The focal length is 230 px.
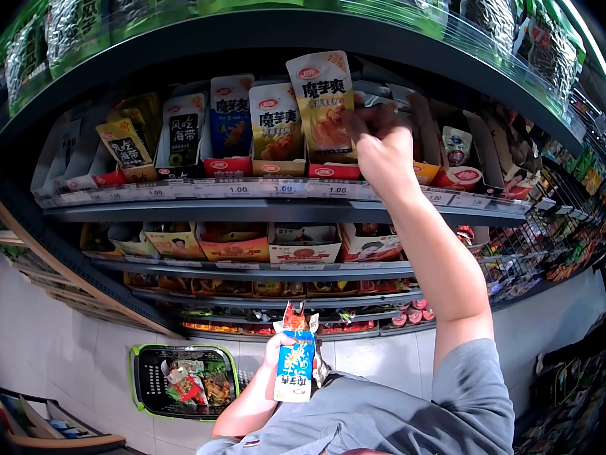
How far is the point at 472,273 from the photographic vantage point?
236 mm

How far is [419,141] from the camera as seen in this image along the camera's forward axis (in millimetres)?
373

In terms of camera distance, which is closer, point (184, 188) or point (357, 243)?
point (184, 188)

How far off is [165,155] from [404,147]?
0.328 metres

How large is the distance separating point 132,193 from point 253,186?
207 millimetres

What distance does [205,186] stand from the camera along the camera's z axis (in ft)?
1.021

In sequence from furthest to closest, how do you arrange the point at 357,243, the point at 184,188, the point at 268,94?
the point at 357,243, the point at 184,188, the point at 268,94

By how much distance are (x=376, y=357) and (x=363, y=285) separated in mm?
809

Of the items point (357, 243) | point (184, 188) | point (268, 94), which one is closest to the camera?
point (268, 94)

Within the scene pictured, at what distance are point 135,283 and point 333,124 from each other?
0.863 meters

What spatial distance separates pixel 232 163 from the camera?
30.8cm

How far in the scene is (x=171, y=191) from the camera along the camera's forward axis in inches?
12.17

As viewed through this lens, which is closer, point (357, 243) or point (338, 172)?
point (338, 172)

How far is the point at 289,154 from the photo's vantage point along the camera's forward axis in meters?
0.328

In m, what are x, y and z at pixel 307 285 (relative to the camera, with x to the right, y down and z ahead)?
(0.015, 0.191, 0.754)

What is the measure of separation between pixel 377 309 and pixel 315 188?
88.7 cm

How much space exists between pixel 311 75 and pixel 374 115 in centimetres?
8.8

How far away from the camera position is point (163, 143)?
0.953 ft

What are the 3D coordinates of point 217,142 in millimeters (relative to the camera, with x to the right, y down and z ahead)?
(-135, -135, 335)

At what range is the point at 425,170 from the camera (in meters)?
0.332

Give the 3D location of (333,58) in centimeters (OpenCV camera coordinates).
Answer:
(3.4, -18.6, 20.6)

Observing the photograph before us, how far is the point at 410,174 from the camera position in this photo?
236 mm
